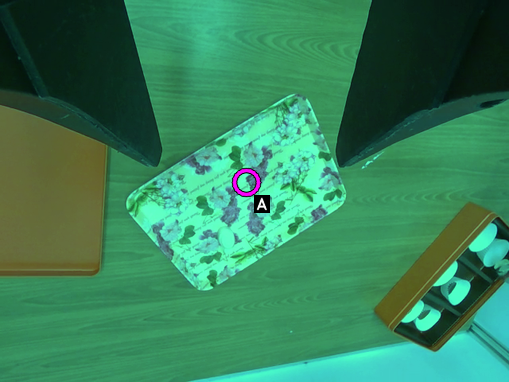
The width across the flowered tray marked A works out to 0.296 m.
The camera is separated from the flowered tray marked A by 0.472 m.
